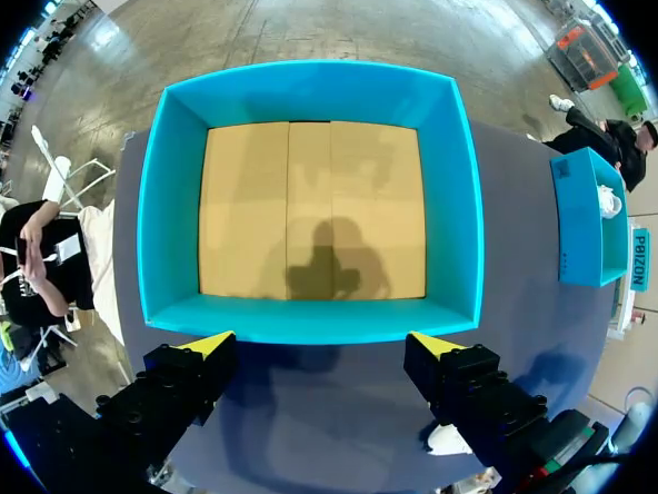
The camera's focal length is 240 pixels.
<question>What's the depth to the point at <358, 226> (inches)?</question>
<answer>~13.4 inches</answer>
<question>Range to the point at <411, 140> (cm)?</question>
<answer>~34.2 centimetres</answer>
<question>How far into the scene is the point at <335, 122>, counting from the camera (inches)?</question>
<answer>~13.3 inches</answer>
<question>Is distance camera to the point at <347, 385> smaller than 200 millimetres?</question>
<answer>no</answer>
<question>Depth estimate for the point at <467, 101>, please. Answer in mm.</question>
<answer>~1109 millimetres</answer>
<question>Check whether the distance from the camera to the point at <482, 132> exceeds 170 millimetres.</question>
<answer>yes</answer>
